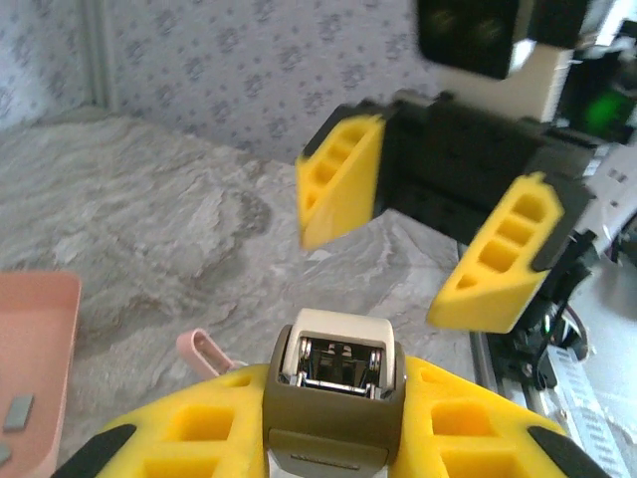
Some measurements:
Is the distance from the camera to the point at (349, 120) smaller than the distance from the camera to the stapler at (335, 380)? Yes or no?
No.
